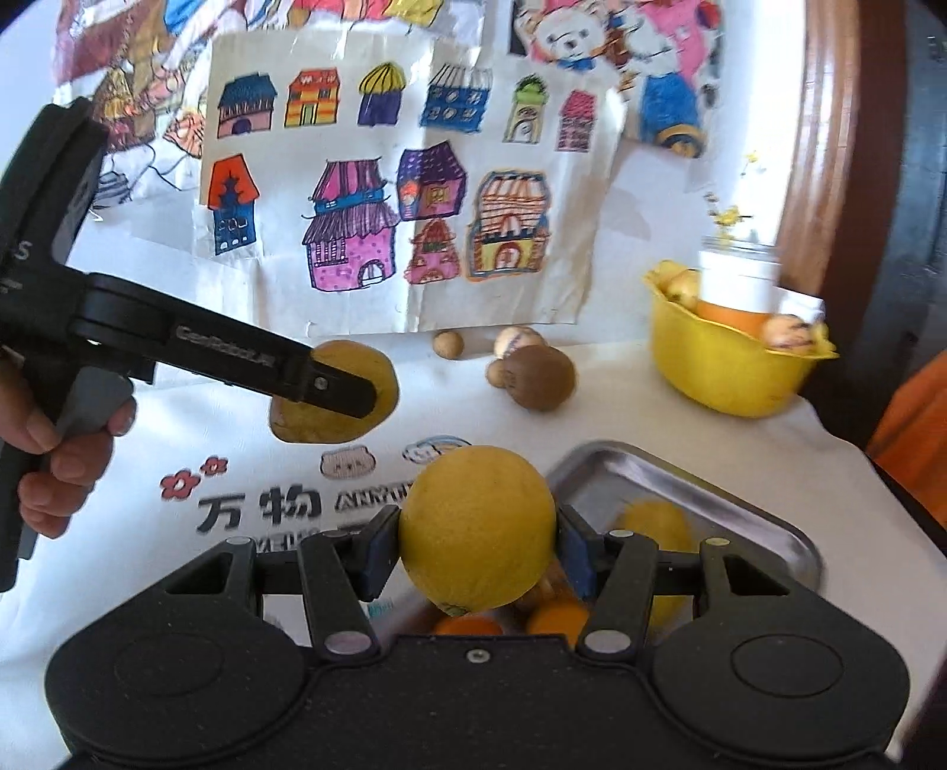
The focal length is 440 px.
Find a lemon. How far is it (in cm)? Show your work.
Pixel: (478, 514)
Edges: (399, 542), (555, 513)
Apparent size = √((555 - 399)² + (542 - 513)²) = 159 px
Actual size ≈ 4.6 cm
Depth = focal length × actual size / apparent size = 440 × 4.6 / 159 = 12.7 cm
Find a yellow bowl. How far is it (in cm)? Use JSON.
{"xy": [711, 362], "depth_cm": 34.7}
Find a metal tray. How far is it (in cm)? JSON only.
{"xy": [599, 477], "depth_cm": 30.3}
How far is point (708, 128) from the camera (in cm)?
37.2
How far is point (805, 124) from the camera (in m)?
0.310
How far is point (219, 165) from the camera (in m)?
0.254
